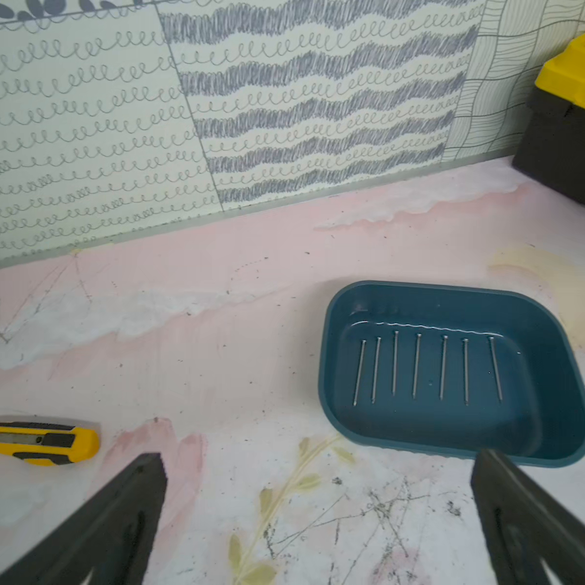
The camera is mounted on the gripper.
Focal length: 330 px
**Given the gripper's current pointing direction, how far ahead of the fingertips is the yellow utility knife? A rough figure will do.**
7 inches

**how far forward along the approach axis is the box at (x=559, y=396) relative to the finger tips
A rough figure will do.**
8 inches

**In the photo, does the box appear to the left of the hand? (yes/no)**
no

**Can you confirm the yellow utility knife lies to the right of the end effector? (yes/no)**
no

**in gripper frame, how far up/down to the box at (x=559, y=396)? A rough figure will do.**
down: 6 inches

